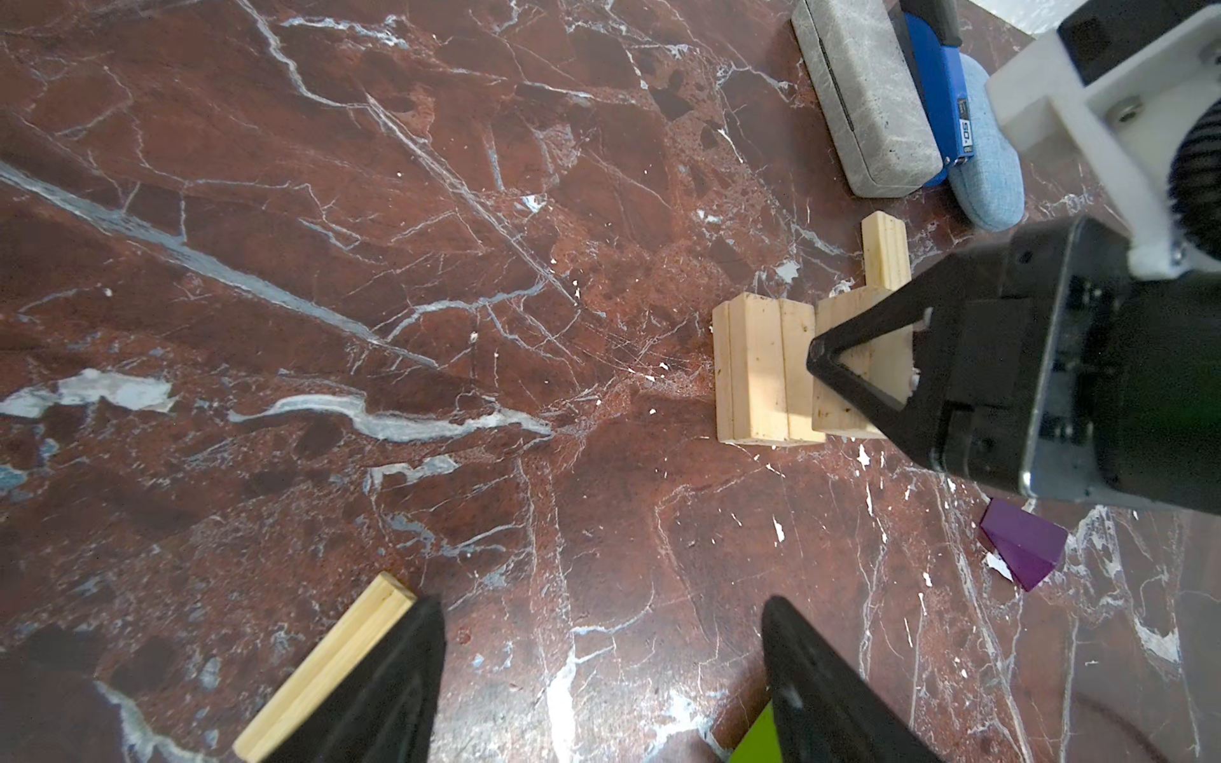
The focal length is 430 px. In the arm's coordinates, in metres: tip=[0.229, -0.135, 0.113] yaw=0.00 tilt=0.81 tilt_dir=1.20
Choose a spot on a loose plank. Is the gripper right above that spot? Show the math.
Loose plank: at (331, 667)
Spot straight below the gripper: (516, 569)
Gap right in the image ≈ -0.066 m
Gap up in the image ≈ -0.026 m
Image right, in the arm's axes = (cos(yaw), sin(yaw)) = (cos(0.00), sin(0.00)) = (1.000, 0.000)
Image up, in the arm's axes = (-sin(yaw), cos(yaw)) = (0.000, 1.000)
Move = gap right × image right + gap up × image up = -0.066 × (1.000, 0.000) + (-0.026) × (0.000, 1.000) = (-0.066, -0.026) m
Target = tip + move = (0.229, -0.135) + (-0.066, -0.026) = (0.163, -0.161) m
Length of the move = √((-0.066)² + (-0.026)²) = 0.071 m
Lined up (within 0.02 m)? 0.071 ≥ 0.02, so no
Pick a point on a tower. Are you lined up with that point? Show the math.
Tower: at (760, 369)
Spot straight below the gripper: (516, 569)
Gap right in the image ≈ 0.118 m
Gap up in the image ≈ 0.090 m
Image right, in the arm's axes = (cos(yaw), sin(yaw)) = (cos(0.00), sin(0.00)) = (1.000, 0.000)
Image up, in the arm's axes = (-sin(yaw), cos(yaw)) = (0.000, 1.000)
Move = gap right × image right + gap up × image up = 0.118 × (1.000, 0.000) + 0.090 × (0.000, 1.000) = (0.118, 0.090) m
Target = tip + move = (0.229, -0.135) + (0.118, 0.090) = (0.347, -0.045) m
Length of the move = √(0.118² + 0.090²) = 0.148 m
Lined up (within 0.02 m)? 0.148 ≥ 0.02, so no
